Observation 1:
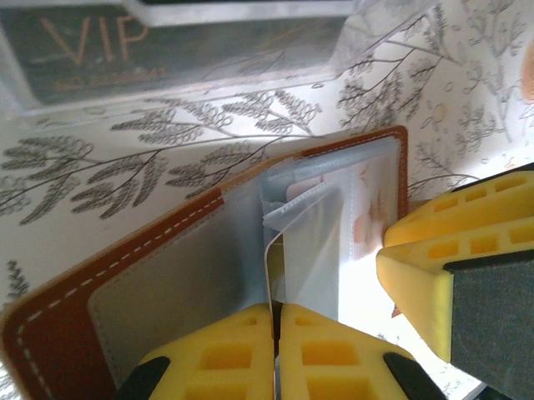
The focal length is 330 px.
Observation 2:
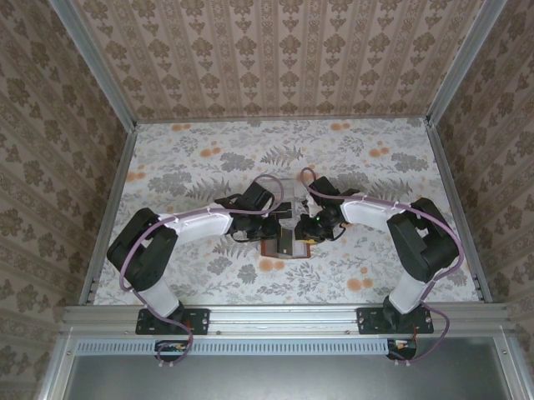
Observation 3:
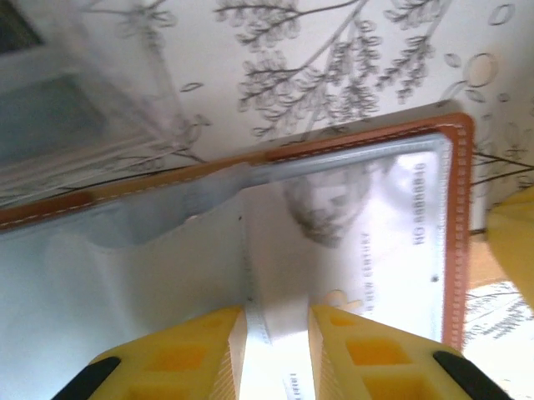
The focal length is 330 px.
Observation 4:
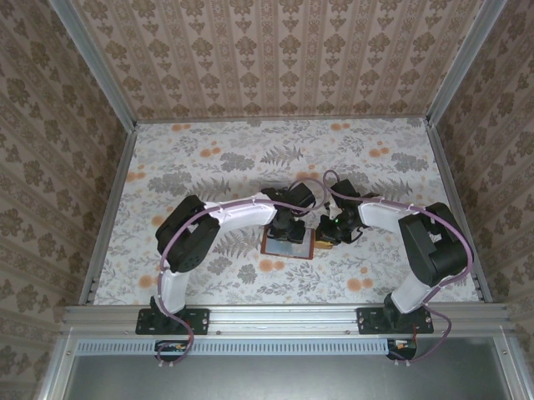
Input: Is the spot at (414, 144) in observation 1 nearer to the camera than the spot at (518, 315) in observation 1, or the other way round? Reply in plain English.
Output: Of the spot at (518, 315) in observation 1 and the spot at (414, 144) in observation 1, the one in front from the camera's view is the spot at (518, 315) in observation 1.
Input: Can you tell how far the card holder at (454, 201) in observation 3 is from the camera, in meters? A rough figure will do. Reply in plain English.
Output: The card holder at (454, 201) in observation 3 has a depth from the camera of 0.10 metres.
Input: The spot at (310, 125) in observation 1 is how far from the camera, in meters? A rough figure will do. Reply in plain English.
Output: The spot at (310, 125) in observation 1 appears at a camera distance of 0.12 metres.
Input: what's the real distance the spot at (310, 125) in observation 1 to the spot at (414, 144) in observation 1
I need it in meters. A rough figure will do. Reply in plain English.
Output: The spot at (414, 144) in observation 1 lies at a distance from the spot at (310, 125) in observation 1 of about 0.06 metres.
